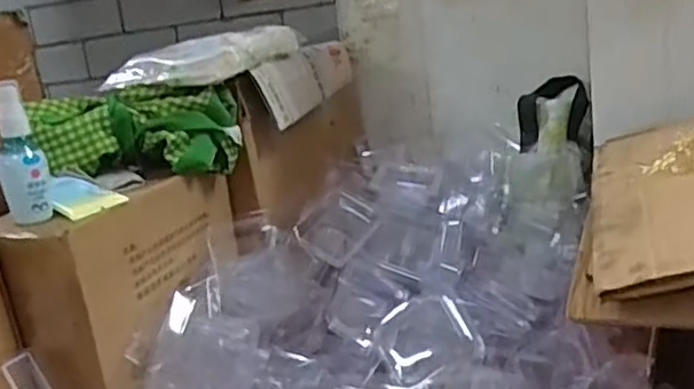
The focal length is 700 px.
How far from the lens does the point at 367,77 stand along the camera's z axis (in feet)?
3.654

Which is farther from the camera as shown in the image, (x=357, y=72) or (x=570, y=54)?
(x=357, y=72)

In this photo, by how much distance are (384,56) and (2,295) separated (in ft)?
2.239

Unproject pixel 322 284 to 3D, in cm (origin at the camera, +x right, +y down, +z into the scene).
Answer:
(-2.6, 9.5, 74.0)

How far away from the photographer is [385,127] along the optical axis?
110.7 centimetres

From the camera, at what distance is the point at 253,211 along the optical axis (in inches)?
32.59

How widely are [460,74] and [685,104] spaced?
327 mm

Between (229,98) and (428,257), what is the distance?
28.2 cm

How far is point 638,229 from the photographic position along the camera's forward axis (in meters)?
0.553

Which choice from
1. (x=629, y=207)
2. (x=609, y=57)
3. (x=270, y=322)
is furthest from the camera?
(x=609, y=57)

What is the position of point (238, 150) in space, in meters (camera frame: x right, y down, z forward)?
(-0.118, -0.048, 0.769)

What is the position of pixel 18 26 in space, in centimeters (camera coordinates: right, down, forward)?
(-39.2, -20.1, 84.0)

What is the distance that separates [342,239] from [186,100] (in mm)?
226

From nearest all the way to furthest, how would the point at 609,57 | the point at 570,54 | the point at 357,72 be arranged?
the point at 609,57 → the point at 570,54 → the point at 357,72

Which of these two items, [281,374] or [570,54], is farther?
[570,54]

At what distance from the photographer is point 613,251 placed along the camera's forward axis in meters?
0.534

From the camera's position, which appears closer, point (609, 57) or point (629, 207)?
point (629, 207)

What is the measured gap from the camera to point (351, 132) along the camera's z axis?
105.8cm

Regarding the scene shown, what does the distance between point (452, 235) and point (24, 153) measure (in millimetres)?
433

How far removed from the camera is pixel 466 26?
3.425 ft

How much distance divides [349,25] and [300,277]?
51.0cm

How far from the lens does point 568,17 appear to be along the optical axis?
988mm

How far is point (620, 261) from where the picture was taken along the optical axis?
0.513 metres
